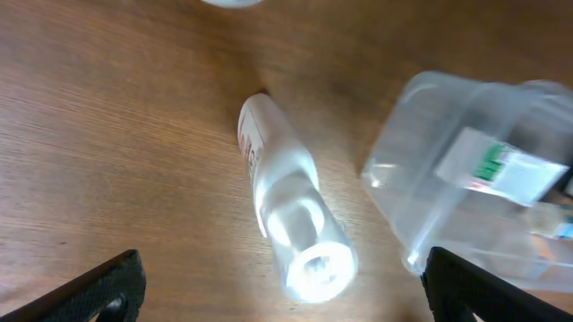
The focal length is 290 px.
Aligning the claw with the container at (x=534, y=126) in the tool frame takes 9.9 in to the right and 1.0 in down.
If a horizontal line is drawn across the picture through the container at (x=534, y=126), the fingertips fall below it.
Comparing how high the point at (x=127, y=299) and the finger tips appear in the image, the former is lower.
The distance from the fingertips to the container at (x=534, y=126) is 13.0 in.
